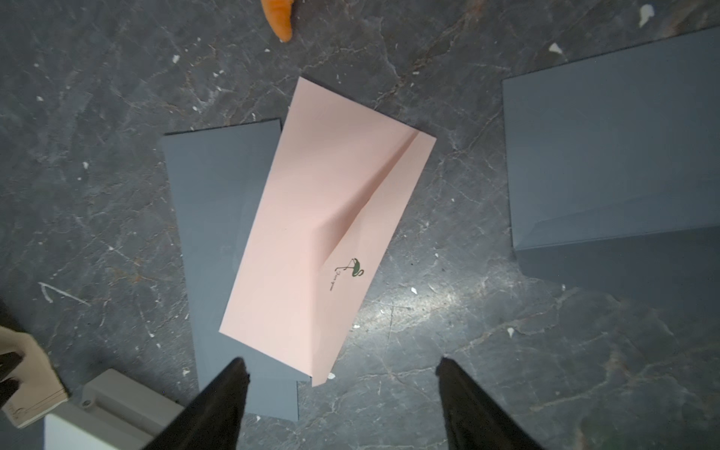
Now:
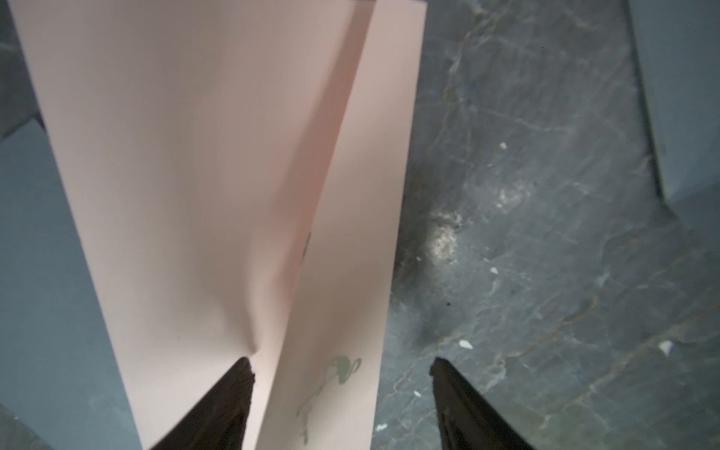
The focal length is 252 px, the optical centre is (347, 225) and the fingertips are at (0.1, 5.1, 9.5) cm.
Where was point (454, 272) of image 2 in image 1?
[419, 249]
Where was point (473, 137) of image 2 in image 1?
[441, 192]
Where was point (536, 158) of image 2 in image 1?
[465, 210]
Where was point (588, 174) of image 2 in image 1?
[484, 225]
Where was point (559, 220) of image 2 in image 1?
[469, 241]
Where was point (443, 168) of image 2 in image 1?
[426, 199]
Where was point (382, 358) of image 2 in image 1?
[372, 282]
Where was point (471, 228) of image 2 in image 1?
[431, 230]
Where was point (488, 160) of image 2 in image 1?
[445, 203]
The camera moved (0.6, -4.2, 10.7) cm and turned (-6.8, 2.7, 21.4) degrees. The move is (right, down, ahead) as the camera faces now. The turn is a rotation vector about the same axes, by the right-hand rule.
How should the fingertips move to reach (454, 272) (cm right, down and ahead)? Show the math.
Match in image 1: (419, 249)
Lens distortion: small
Corrected for the turn = (419, 249) rotated by (6.8, -2.7, -21.4) degrees = (405, 194)
Shift in y = 194 - 272 = -78 px
Pixels from centre = 194 - 225 = -31 px
Depth = (focal length × move down - pixels from centre × move ahead) / shift = (252 × (-4.2) - (-31) × 10.7) / (-78) = (-1058.4 - (-331.7)) / (-78) = -726.7 / (-78) = 9.3 cm
Right of the camera = (x - centre x) × depth / focal length = (454 - 347) × 9.3 / 252 = 3.9 cm
Down from the camera = (y - centre y) × depth / focal length = (272 - 225) × 9.3 / 252 = 1.7 cm
Offset = (right, down, depth) - fingertips = (3.9, 1.7, 9.3) - (0.1, 5.1, 9.5) = (3.8, -3.4, -0.2) cm
Between the fingers? no
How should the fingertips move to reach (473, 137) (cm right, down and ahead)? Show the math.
Match in image 1: (441, 192)
Lens distortion: small
Corrected for the turn = (441, 192) rotated by (6.8, -2.7, -21.4) degrees = (406, 132)
Shift in x = 406 - 473 = -67 px
Pixels from centre = 406 - 347 = 59 px
Depth = (focal length × move right - pixels from centre × move ahead) / shift = (252 × 0.6 - 59 × 10.7) / (-67) = (151.2 - 631.3) / (-67) = -480.1 / (-67) = 7.2 cm
Right of the camera ≈ 3.6 cm
Down from the camera ≈ -2.3 cm
Offset = (right, down, depth) - fingertips = (3.6, -2.3, 7.2) - (0.1, 5.1, 9.5) = (3.5, -7.4, -2.3) cm
Between the fingers? no
